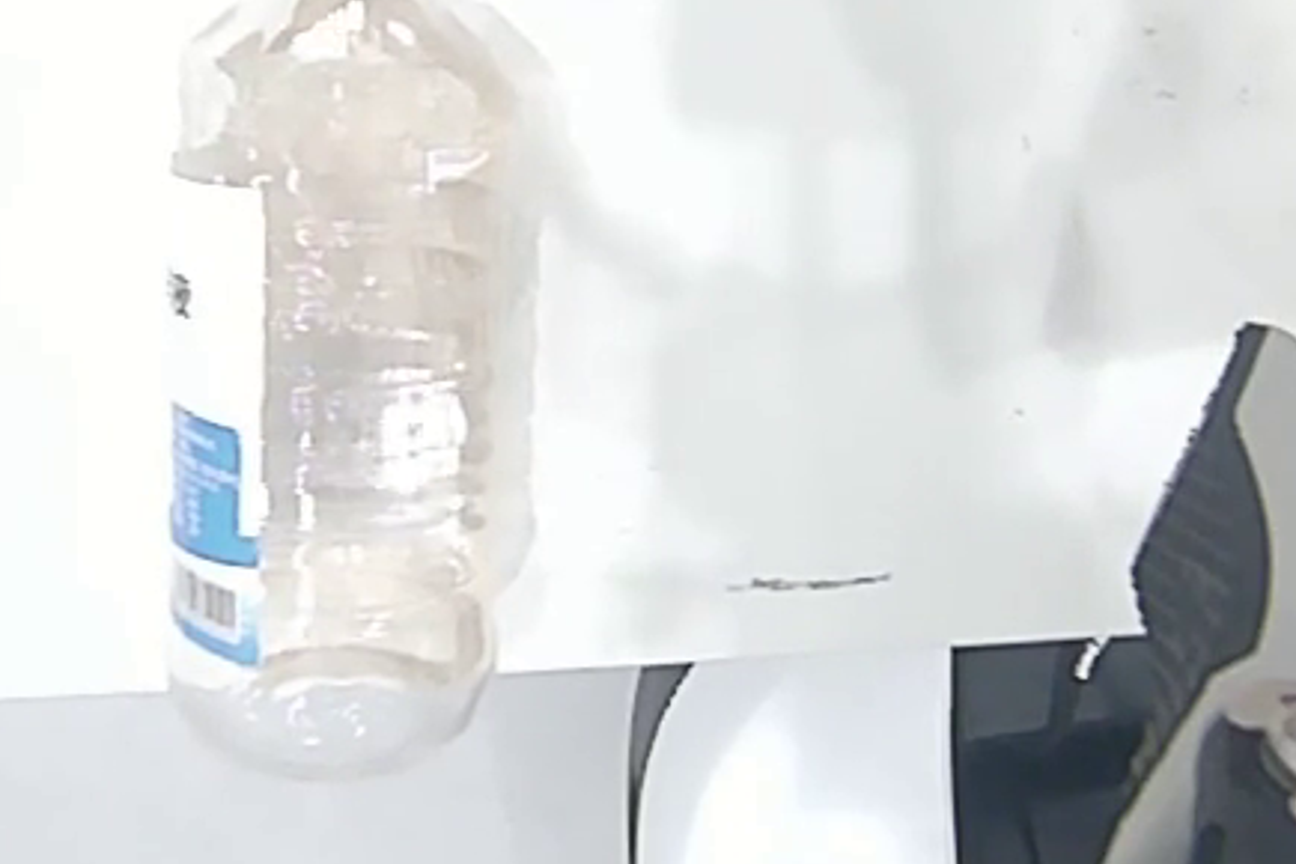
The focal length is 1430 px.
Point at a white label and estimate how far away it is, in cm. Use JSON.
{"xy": [216, 227], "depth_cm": 25.7}
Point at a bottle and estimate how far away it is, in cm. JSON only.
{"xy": [347, 218], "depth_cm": 26.8}
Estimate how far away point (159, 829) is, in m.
1.05
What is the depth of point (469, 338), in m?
0.29
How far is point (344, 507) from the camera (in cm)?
27.0
